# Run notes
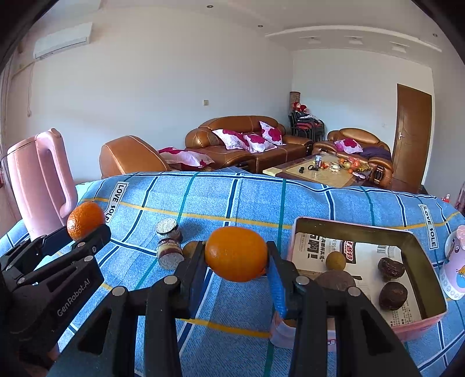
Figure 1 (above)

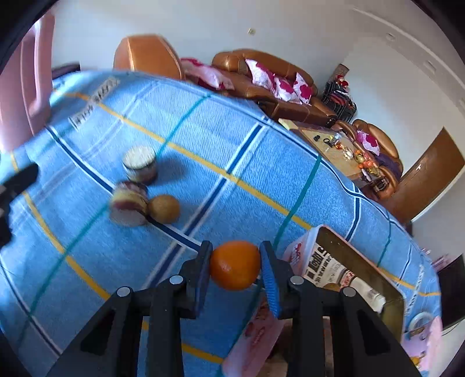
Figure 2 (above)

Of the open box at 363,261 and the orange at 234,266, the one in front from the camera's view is the orange.
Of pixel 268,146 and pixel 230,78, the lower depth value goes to pixel 268,146.
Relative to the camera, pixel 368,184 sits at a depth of 130.7cm.
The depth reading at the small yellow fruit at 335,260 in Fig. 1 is 17.9cm.
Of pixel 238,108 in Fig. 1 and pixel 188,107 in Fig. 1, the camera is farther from pixel 238,108 in Fig. 1.
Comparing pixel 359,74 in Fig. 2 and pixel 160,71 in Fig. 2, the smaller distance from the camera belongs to pixel 160,71 in Fig. 2.
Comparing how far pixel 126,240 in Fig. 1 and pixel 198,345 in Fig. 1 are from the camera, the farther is pixel 126,240 in Fig. 1.
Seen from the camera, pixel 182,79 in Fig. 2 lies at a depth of 74.8cm.
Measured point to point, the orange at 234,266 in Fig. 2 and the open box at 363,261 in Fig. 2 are 15.3cm apart.
